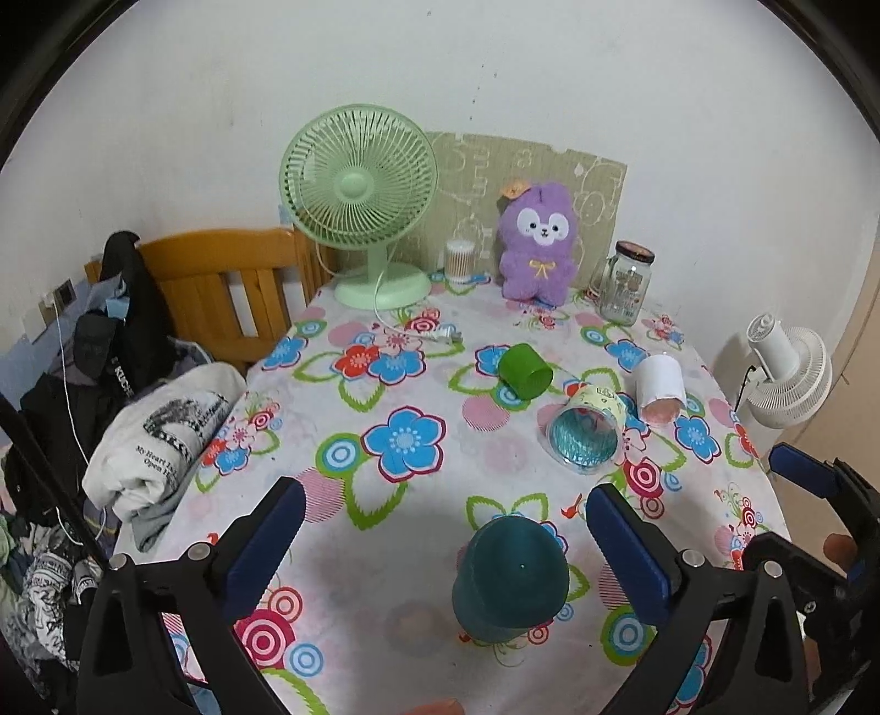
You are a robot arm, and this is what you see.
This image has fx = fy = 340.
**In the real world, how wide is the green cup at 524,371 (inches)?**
2.5 in

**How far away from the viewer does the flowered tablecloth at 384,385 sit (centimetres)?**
39.8 cm

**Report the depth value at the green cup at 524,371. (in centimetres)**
36.3 cm

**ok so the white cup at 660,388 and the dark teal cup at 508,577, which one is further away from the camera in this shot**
The white cup

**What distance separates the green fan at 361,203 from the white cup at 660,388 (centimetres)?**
42.8 cm

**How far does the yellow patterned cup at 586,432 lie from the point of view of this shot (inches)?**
13.8 in

